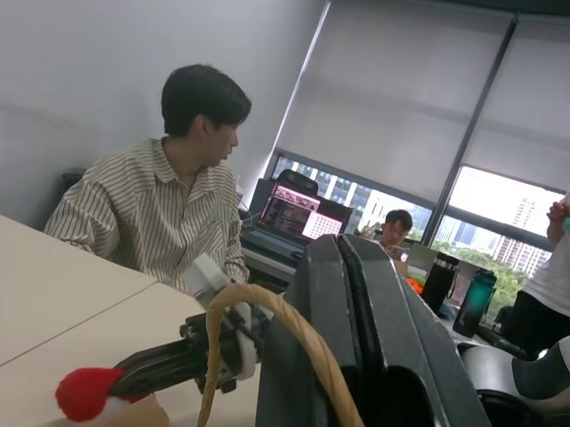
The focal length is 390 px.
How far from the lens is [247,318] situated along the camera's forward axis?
0.302 metres

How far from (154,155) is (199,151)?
141 mm

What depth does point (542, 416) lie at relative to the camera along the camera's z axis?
30.8 cm

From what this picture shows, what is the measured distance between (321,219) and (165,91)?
807 millimetres

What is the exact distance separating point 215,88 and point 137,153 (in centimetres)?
28.4

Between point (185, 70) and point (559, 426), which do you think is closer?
point (559, 426)

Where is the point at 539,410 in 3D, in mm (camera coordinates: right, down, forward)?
(209, 162, 309)

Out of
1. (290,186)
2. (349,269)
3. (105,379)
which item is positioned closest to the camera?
(349,269)

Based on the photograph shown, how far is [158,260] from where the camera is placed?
1038mm

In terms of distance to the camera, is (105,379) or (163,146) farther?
(163,146)

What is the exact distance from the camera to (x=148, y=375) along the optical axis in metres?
0.304

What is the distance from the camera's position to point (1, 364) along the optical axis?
0.348 meters

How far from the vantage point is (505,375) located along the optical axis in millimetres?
333

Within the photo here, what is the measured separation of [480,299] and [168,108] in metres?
1.002

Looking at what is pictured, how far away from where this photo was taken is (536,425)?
1.018 feet

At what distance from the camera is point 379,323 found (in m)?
0.063

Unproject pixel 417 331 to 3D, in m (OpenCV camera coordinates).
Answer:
(0.022, 0.020, 0.064)

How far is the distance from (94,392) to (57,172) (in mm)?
845

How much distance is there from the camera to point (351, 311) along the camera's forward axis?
66mm

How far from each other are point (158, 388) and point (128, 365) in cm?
3.0

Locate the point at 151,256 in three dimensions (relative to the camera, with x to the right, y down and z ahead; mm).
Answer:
(-353, 114, 1034)

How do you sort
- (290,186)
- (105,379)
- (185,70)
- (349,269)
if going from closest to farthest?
(349,269) → (105,379) → (185,70) → (290,186)

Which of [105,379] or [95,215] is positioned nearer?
[105,379]
